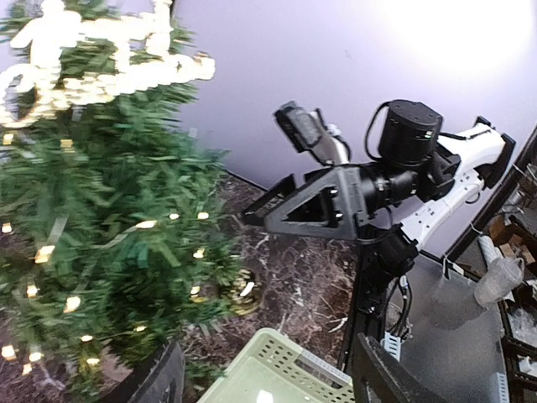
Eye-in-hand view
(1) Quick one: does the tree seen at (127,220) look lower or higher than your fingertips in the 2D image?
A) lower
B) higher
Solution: B
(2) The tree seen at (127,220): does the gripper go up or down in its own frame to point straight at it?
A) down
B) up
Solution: B
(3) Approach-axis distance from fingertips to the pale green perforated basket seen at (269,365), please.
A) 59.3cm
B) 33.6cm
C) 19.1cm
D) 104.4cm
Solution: C
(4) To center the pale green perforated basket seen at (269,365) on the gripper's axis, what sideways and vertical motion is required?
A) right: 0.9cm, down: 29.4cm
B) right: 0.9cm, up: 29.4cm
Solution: A
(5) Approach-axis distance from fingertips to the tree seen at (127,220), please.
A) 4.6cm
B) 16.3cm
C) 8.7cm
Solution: A
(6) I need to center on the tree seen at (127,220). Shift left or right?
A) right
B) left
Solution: B
